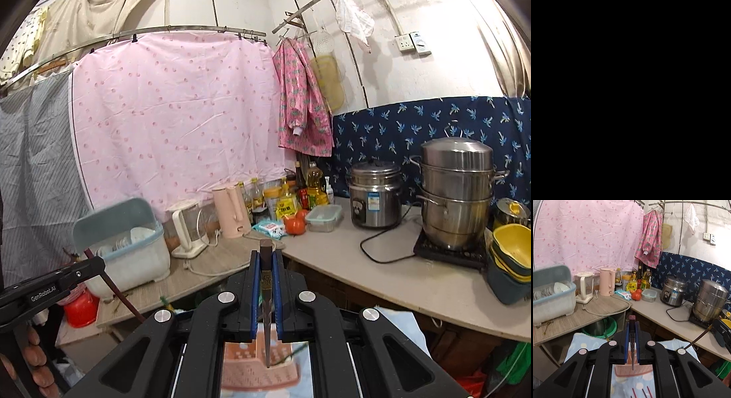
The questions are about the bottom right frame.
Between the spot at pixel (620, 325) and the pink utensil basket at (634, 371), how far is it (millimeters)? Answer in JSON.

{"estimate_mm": 679}

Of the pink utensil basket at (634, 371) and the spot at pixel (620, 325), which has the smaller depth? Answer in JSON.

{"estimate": "pink utensil basket at (634, 371)"}

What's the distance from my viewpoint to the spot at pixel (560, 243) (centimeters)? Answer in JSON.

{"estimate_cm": 49.8}

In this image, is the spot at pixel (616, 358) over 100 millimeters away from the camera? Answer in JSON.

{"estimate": false}

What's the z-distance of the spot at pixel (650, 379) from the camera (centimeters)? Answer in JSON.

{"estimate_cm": 33.4}

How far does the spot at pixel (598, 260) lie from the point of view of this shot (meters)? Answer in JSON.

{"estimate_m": 0.847}

